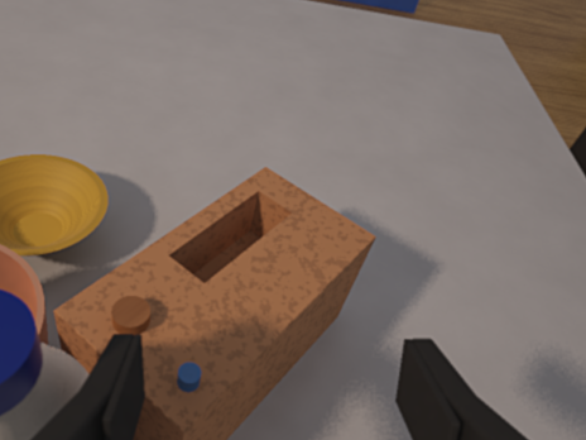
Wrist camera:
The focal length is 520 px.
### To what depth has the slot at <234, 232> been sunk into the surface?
about 3.1 centimeters

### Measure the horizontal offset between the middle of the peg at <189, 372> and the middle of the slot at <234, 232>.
about 8.4 centimeters

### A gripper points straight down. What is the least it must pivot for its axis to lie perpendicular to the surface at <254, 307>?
about 0 deg

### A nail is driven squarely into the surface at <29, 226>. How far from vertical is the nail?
about 0 deg

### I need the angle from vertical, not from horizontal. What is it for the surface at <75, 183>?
about 44 deg

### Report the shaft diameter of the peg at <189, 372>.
about 0.9 centimeters

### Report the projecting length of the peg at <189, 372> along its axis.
about 0.7 centimeters

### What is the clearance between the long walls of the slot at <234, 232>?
about 2.3 centimeters

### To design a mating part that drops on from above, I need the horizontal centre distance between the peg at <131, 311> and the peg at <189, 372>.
about 3.6 centimeters

